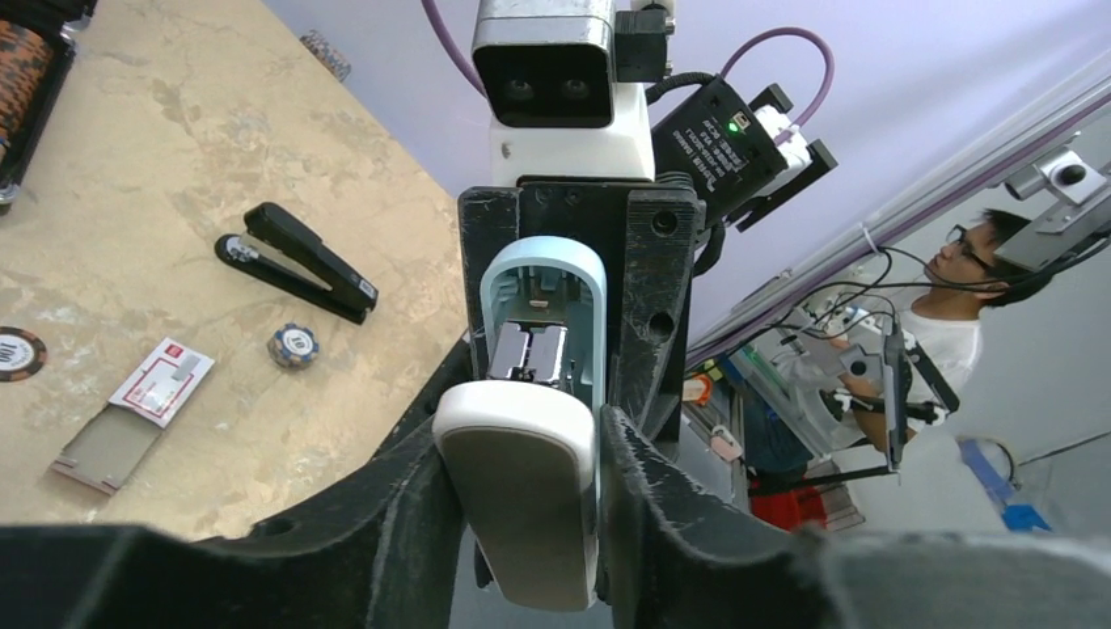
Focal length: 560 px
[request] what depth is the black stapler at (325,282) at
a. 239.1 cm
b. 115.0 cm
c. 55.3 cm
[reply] c. 55.3 cm
